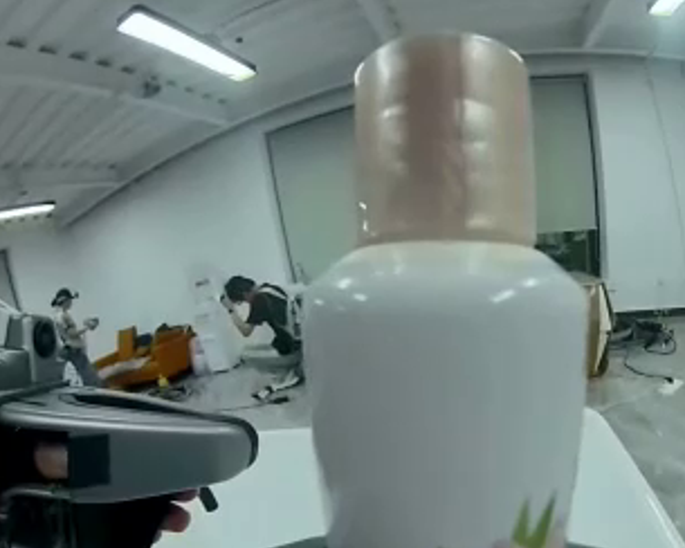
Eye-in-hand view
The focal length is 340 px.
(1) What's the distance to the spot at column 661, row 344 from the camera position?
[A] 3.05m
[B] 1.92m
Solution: [B] 1.92m
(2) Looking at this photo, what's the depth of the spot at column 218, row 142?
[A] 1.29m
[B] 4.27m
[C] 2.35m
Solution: [B] 4.27m
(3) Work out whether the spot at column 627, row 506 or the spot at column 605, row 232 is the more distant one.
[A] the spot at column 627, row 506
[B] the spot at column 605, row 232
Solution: [B] the spot at column 605, row 232
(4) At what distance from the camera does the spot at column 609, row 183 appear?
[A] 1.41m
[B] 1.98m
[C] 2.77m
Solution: [C] 2.77m
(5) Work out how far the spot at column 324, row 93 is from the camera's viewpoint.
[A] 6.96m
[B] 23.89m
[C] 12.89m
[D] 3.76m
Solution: [D] 3.76m
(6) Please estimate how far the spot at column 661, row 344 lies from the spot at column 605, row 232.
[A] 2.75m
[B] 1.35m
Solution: [B] 1.35m
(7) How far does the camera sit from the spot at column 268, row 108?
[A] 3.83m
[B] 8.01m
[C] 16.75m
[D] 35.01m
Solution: [A] 3.83m
